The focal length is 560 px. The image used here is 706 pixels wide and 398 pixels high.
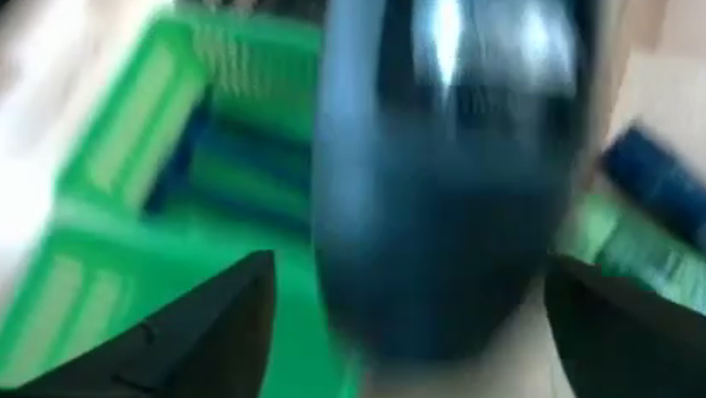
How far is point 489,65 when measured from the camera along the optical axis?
0.246 ft

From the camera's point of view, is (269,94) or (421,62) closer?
(421,62)

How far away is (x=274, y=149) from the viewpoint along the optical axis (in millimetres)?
296

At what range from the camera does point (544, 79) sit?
77 mm

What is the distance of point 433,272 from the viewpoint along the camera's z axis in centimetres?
8.3

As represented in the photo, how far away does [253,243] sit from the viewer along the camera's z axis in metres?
0.280

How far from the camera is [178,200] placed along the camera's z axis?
0.951 ft

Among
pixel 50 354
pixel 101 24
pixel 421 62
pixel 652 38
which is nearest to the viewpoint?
pixel 421 62

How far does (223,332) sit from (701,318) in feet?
0.220

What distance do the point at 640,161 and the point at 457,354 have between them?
182mm

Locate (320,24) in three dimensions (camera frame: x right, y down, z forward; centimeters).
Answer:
(-2.0, -10.6, 33.2)

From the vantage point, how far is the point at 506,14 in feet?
0.245

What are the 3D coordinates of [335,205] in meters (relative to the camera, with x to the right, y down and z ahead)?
(-0.003, 0.001, 0.085)

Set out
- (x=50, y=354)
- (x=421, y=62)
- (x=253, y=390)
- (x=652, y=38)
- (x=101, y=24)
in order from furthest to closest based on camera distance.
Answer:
(x=101, y=24)
(x=652, y=38)
(x=50, y=354)
(x=253, y=390)
(x=421, y=62)

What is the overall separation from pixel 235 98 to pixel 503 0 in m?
0.258

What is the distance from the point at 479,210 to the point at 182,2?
0.260 meters

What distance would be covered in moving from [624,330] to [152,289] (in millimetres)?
247

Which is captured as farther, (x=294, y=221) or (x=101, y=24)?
(x=101, y=24)

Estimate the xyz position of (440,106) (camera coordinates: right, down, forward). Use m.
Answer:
(0.012, -0.013, 0.075)

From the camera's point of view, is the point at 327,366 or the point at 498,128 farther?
the point at 327,366

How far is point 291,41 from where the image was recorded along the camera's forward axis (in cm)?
26.7

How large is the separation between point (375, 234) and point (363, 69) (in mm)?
24

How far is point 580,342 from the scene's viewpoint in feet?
0.302
